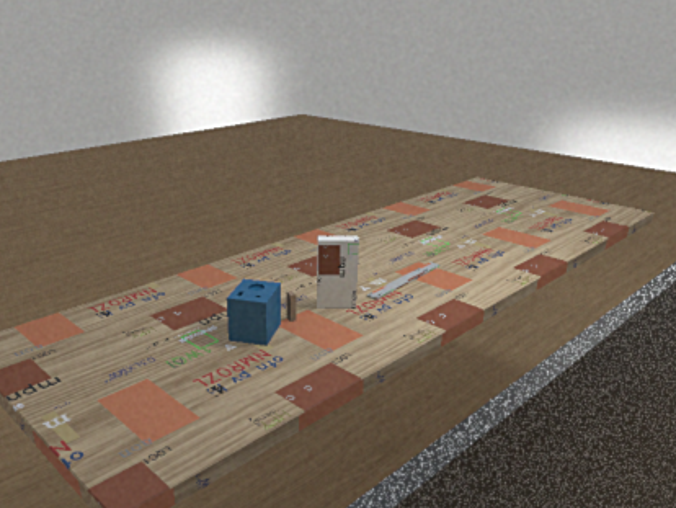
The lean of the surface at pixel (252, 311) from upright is 0 degrees.
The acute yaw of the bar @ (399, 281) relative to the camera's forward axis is 38 degrees.
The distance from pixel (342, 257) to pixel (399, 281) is 19 centimetres.
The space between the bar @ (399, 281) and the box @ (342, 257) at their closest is 4 centimetres.
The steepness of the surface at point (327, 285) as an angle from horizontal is 90 degrees.
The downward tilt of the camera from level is 21 degrees.
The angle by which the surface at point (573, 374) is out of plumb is 1 degree.
